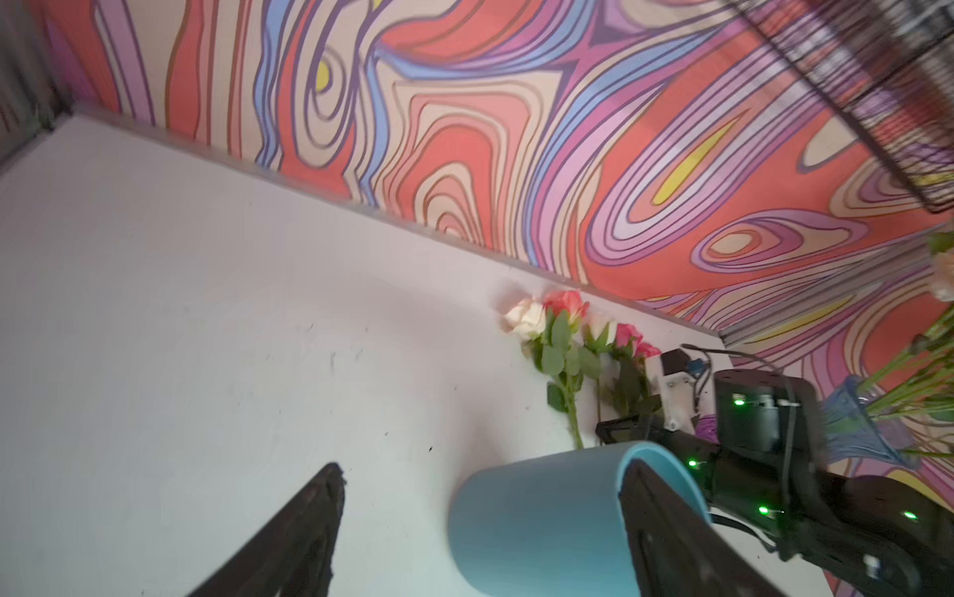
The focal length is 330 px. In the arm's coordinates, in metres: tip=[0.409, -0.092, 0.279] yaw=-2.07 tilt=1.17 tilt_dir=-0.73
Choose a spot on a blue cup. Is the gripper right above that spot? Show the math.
Blue cup: pixel (534, 525)
Spot straight below the gripper: (329, 539)
Error right in the image ≈ 0.108 m
Error up in the image ≈ 0.002 m
Image right, in the arm's axes = (cos(yaw), sin(yaw)) = (cos(-2.07), sin(-2.07)) = (-0.479, -0.878)
Image up, in the arm's axes = (-sin(yaw), cos(yaw)) = (0.878, -0.479)
Move = error right * image right + error up * image up = 0.108 * (-0.479, -0.878) + 0.002 * (0.878, -0.479) = (-0.050, -0.096) m
New position = tip + move = (0.409, -0.092) + (-0.050, -0.096) = (0.359, -0.188) m
Distance to move = sqrt((-0.050)^2 + (-0.096)^2) = 0.108 m
Lined up (within 0.02 m)? 0.108 >= 0.02, so no
